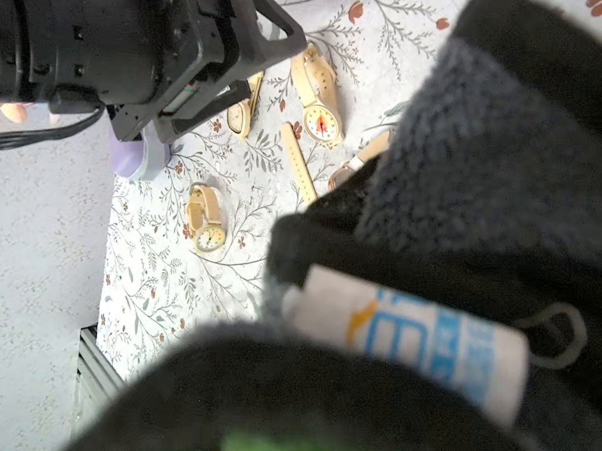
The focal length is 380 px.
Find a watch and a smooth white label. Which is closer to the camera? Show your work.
Watch: at (202, 208), depth ~ 43.2 cm
Smooth white label: at (466, 352), depth ~ 5.9 cm
Comparison: 5.9 < 43.2
Answer: smooth white label
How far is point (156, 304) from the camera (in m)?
0.509
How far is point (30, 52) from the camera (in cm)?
14.0
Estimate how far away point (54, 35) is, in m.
0.143
